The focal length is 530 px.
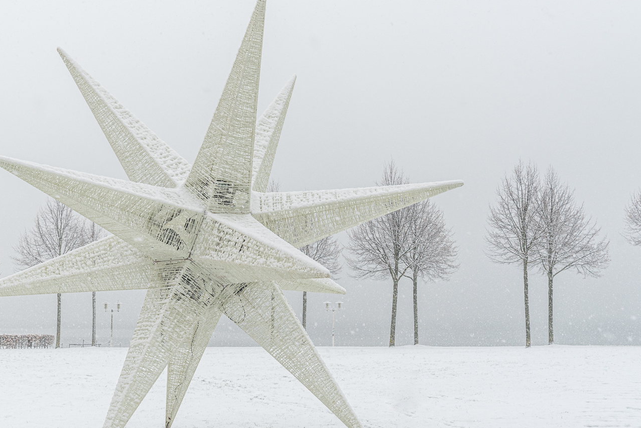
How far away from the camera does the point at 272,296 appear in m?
6.36

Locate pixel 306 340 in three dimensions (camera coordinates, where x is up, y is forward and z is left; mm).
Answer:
(-1521, 6301, 163)

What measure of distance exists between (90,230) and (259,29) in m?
23.9

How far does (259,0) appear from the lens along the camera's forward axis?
17.3 ft

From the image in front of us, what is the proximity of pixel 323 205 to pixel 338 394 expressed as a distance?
7.61 feet

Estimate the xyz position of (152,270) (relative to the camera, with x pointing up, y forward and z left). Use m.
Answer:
(-0.66, 6.10, 1.96)

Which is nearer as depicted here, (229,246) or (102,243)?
(229,246)

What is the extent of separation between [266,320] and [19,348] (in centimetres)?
2125

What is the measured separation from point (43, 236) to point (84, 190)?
23096 mm

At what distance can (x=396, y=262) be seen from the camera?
911 inches

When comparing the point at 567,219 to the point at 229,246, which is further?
the point at 567,219

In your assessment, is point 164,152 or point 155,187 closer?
point 155,187

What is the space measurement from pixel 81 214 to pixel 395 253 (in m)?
19.2

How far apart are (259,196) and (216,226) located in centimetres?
100

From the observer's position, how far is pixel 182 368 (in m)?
6.91

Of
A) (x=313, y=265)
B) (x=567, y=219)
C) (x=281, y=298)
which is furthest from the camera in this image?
(x=567, y=219)

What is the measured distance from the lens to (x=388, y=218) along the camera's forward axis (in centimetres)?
2386

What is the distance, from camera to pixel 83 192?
487 cm

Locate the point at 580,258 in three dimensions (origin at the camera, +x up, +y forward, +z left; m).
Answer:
(-1.88, 22.12, -10.85)

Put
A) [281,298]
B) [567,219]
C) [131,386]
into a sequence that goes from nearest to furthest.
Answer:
[131,386] < [281,298] < [567,219]

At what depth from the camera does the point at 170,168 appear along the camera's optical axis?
650 centimetres

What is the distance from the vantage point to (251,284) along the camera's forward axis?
20.7ft

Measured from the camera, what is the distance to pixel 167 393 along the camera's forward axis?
7.29 m
